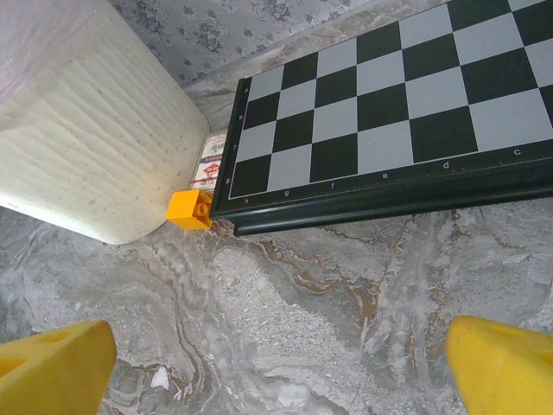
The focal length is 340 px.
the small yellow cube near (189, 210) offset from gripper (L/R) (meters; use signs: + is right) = -0.089
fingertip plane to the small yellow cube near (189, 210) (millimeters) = 237
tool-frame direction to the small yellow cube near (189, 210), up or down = down
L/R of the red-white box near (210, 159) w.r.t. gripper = left
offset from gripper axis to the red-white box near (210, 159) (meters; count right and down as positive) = [-0.076, 0.042]
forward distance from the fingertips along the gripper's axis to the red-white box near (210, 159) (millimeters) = 302
